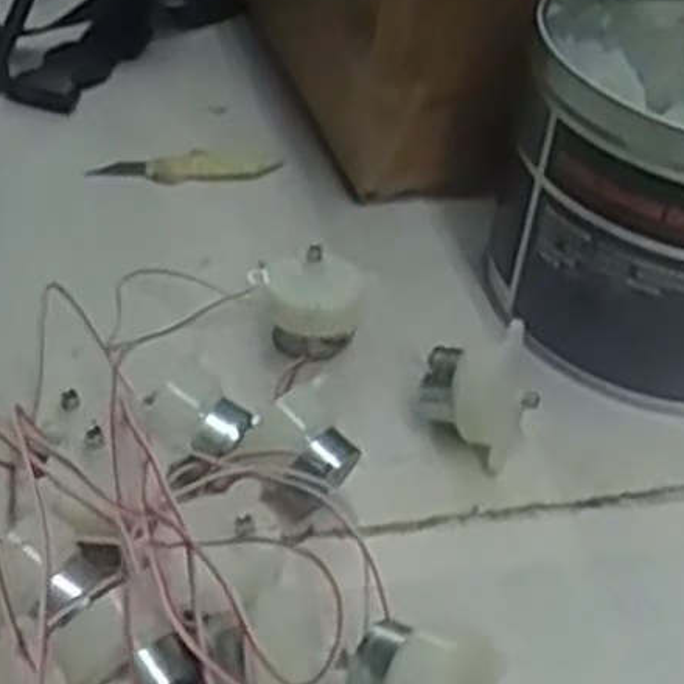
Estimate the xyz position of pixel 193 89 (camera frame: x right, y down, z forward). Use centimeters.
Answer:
(-6.5, -11.0, 51.0)

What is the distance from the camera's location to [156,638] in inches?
11.05

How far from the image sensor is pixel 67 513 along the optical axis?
0.999 feet

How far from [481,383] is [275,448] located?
7.5 cm

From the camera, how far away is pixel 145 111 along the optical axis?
49.1cm

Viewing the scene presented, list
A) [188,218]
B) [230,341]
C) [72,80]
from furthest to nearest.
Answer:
[72,80] > [188,218] > [230,341]

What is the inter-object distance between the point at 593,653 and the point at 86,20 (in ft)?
1.167

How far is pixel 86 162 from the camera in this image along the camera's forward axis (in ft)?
1.528

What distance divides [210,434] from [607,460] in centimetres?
12.4

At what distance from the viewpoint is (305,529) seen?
13.38 inches

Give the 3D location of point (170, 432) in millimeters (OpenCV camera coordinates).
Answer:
(-46, 24, 324)

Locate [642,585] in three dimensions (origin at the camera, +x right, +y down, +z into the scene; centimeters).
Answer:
(8.4, 6.7, 33.9)

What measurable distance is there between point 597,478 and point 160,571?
14.6cm

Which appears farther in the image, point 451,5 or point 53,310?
point 451,5

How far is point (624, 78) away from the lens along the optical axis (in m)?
0.446

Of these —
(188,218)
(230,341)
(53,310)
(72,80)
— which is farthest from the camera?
(72,80)

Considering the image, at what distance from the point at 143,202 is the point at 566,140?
0.561ft

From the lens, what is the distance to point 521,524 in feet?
1.152

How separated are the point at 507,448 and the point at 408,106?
0.458 feet

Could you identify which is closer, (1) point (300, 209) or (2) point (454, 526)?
(2) point (454, 526)

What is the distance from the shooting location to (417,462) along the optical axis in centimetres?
36.4

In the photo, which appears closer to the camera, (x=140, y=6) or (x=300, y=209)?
(x=300, y=209)

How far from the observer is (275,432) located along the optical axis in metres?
0.326
